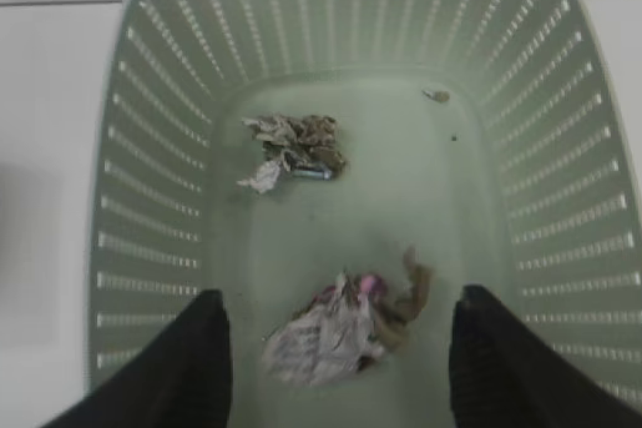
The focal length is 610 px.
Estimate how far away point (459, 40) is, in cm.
25.5
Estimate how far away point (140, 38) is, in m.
0.199
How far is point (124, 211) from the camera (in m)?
0.191
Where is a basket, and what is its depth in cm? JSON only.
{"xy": [506, 179], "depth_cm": 25.5}
